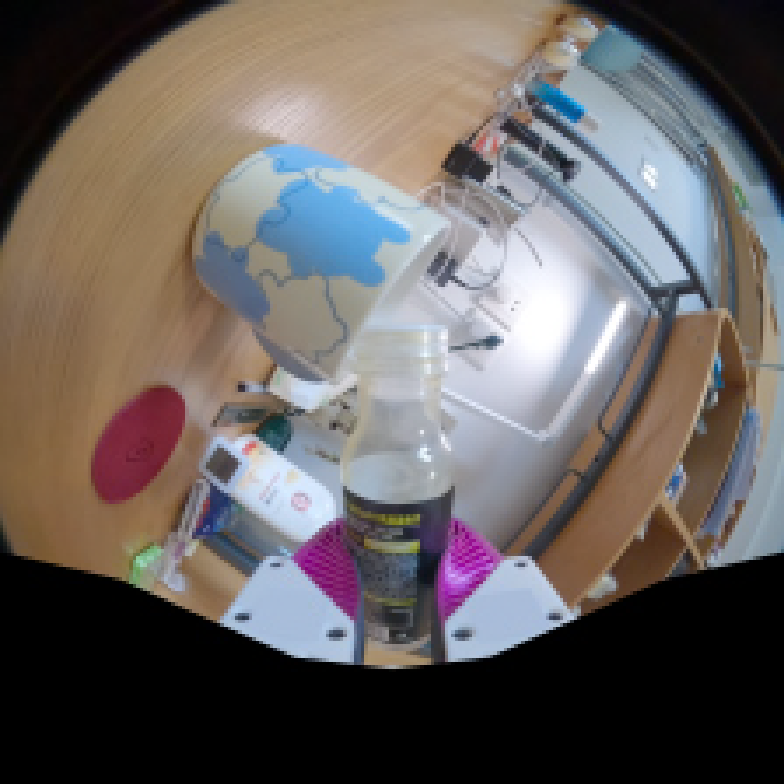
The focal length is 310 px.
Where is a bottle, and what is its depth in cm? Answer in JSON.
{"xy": [397, 460], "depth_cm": 9.5}
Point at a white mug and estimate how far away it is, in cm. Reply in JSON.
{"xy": [313, 250], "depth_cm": 8.0}
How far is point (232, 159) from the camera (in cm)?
7.6
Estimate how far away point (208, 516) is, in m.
0.28
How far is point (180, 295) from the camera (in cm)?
10.6
